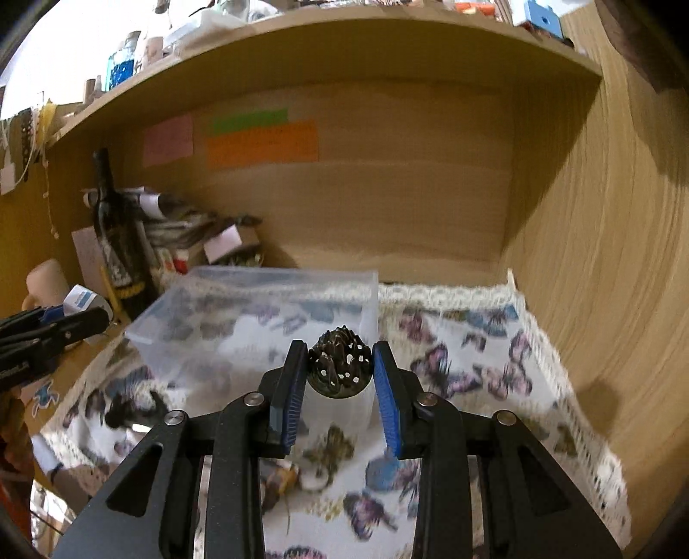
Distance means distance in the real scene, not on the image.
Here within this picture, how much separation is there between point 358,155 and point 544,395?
408 millimetres

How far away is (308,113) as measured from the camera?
34.3cm

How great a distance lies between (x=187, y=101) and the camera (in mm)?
289

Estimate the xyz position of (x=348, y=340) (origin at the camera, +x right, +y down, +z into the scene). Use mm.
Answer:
(4, 24, 114)

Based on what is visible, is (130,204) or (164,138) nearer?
(130,204)

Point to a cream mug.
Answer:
(45,277)

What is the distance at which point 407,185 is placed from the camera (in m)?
0.38

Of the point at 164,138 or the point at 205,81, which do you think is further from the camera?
the point at 164,138

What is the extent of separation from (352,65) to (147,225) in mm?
386

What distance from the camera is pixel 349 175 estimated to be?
38.7 centimetres

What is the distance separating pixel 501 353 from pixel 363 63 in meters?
0.39

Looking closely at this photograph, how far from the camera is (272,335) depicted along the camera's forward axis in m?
0.33

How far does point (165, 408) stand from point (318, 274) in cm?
23.7

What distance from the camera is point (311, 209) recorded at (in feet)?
1.39

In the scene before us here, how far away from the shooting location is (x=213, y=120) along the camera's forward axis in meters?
0.36

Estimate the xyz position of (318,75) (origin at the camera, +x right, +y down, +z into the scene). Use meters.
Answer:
(-0.026, -0.285, 0.276)

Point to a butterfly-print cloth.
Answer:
(474,344)

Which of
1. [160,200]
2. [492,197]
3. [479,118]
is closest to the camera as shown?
[479,118]

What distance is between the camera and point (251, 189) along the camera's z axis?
0.42 m
